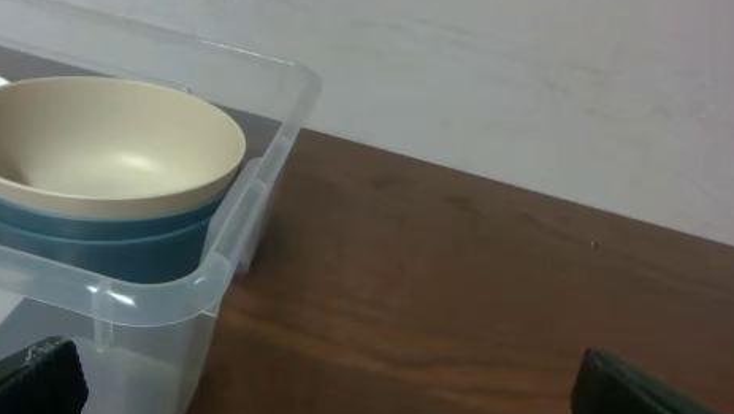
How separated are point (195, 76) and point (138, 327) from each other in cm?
26.9

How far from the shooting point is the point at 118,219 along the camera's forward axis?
23.9 centimetres

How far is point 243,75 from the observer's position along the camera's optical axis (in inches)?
14.56

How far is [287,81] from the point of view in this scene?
368 mm

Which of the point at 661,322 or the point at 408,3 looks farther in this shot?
the point at 408,3

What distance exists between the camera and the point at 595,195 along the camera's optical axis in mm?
621

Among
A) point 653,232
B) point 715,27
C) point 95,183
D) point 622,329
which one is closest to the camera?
point 95,183

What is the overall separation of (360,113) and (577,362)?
34.4 centimetres

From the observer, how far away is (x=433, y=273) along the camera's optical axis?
17.01 inches

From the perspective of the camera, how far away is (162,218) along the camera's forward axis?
25.2 centimetres

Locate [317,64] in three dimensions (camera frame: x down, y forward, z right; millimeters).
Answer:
(-159, 567, -56)

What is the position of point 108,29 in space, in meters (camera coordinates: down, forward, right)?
(-0.133, 0.364, -0.193)

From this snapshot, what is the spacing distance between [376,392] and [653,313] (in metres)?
0.292

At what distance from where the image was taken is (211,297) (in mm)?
159

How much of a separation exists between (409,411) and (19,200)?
0.237 m

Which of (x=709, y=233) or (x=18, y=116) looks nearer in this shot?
(x=18, y=116)

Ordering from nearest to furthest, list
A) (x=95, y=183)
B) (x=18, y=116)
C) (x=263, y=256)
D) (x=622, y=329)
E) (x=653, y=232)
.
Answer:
(x=18, y=116) → (x=95, y=183) → (x=263, y=256) → (x=622, y=329) → (x=653, y=232)

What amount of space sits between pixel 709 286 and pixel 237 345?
478 millimetres

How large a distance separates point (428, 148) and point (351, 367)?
34.6 cm

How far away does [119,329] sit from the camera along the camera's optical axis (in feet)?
0.499

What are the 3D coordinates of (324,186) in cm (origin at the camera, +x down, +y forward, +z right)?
(-2.1, 51.1, -4.4)

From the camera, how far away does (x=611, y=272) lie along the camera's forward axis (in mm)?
514

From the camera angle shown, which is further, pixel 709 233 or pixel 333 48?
pixel 709 233
